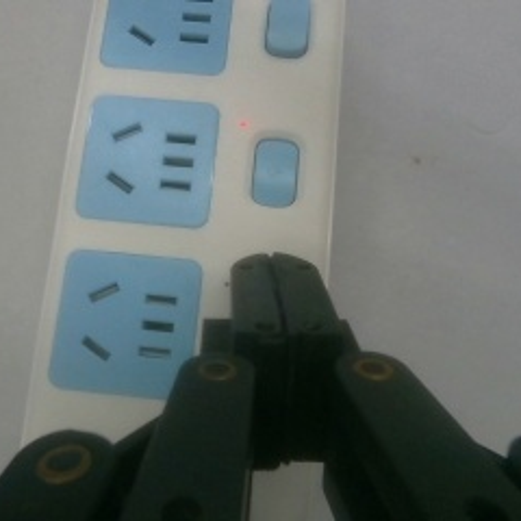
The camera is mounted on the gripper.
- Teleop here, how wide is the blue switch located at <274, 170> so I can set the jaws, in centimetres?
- My estimate is 1.1 centimetres.
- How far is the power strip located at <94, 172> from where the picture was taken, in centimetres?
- Roughly 12.2 centimetres from the viewpoint.
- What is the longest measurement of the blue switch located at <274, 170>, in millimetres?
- I'd say 18 millimetres.
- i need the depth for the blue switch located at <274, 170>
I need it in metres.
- It's about 0.121 metres away.
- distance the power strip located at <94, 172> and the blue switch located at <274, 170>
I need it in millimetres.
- Approximately 46 millimetres.
